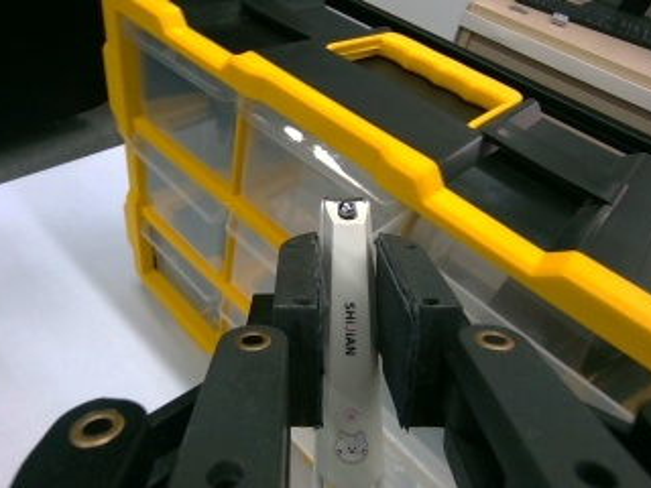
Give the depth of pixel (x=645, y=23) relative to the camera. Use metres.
roughly 1.323 metres
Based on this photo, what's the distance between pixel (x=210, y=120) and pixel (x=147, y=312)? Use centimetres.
roughly 26.5 centimetres
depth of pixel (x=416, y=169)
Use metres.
roughly 0.194 metres
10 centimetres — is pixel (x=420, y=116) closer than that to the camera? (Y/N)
N
